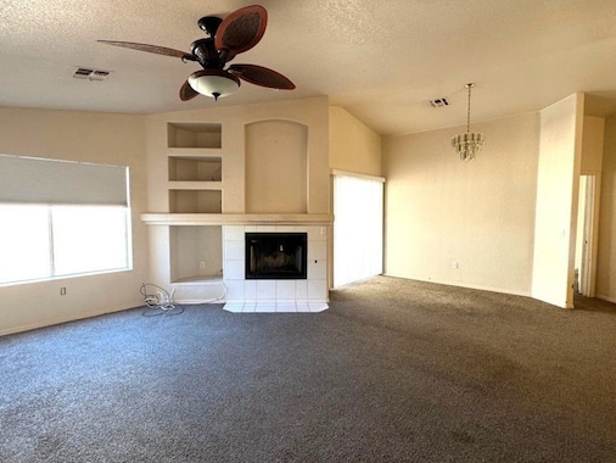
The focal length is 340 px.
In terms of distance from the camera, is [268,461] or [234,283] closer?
[268,461]

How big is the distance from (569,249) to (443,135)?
2.82m

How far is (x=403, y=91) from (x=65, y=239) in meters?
4.94

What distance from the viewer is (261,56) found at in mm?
3162

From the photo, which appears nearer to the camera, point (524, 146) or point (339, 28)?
point (339, 28)

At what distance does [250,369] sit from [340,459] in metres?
1.26

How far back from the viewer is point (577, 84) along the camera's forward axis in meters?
4.41

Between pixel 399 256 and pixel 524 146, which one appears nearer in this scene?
pixel 524 146

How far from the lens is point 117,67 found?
10.2ft

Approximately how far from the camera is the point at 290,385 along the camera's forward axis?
2728mm

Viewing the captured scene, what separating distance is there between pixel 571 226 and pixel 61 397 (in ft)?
20.4

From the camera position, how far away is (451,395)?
8.65 feet

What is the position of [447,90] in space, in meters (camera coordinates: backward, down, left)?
(-4.55, -1.86, -1.83)

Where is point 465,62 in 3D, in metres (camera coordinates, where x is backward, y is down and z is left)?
(-3.57, -1.75, -1.62)

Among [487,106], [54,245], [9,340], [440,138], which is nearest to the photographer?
[9,340]

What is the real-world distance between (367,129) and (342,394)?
5214mm

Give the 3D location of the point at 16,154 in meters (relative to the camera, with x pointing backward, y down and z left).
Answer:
(-3.84, -0.93, 3.52)

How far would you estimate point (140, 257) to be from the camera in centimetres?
487

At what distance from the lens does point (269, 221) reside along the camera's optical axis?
4861mm

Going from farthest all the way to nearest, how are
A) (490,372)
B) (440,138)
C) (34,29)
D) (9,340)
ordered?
(440,138) > (9,340) > (490,372) > (34,29)

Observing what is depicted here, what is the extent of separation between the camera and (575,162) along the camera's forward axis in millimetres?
4803

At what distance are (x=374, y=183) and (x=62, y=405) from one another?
600 cm

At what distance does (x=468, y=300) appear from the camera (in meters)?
5.41
